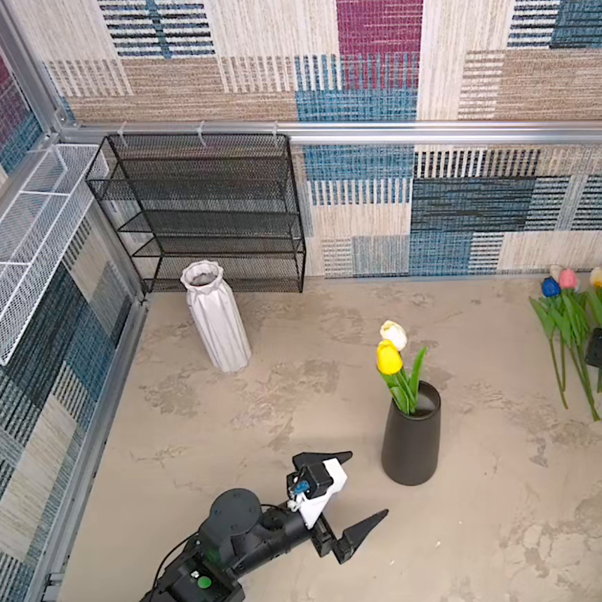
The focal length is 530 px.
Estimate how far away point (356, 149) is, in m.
1.028
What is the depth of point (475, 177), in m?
1.091
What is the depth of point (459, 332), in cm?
114.9
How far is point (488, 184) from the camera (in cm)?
110.3
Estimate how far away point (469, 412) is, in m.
1.022
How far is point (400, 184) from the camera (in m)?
1.098
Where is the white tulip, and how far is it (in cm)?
(409, 388), 78.2 cm
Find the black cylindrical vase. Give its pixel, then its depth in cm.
(409, 448), 91.3 cm
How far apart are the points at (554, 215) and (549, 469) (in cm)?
55.7
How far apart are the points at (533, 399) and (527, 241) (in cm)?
39.0
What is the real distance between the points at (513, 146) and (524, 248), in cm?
27.1
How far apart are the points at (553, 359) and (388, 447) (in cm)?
42.3
